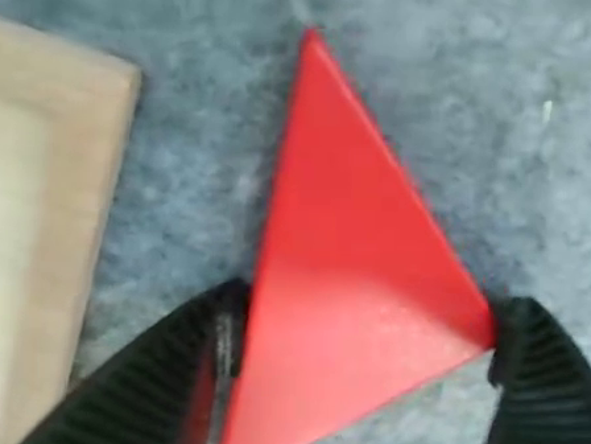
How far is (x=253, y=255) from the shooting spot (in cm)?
11.4

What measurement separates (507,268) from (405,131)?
35 millimetres

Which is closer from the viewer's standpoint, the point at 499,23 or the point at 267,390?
the point at 499,23

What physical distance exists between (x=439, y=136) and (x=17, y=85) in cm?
7.0

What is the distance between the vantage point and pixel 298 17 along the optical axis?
0.095 meters

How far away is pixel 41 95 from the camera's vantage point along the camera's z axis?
0.092 metres

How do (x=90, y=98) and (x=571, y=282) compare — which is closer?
(x=90, y=98)

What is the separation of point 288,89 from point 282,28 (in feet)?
0.033

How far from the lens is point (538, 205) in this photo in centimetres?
10.9

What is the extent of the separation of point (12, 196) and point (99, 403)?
43 millimetres

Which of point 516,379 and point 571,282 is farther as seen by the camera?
point 571,282

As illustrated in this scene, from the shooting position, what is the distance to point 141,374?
9.4 centimetres

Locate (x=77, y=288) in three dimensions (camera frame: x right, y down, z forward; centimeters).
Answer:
(-3.9, 1.2, 10.8)

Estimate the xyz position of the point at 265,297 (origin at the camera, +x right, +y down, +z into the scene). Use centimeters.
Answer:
(-0.5, 1.4, 10.8)

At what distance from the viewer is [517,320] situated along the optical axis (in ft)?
0.348

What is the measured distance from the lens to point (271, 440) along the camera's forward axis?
4.76 inches

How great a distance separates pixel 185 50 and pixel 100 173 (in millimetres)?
25

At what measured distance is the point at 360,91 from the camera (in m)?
0.100

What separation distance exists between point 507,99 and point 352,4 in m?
0.031

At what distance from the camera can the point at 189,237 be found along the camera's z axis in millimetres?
113

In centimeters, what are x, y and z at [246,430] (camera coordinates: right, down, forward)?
(-1.0, 4.1, 12.0)
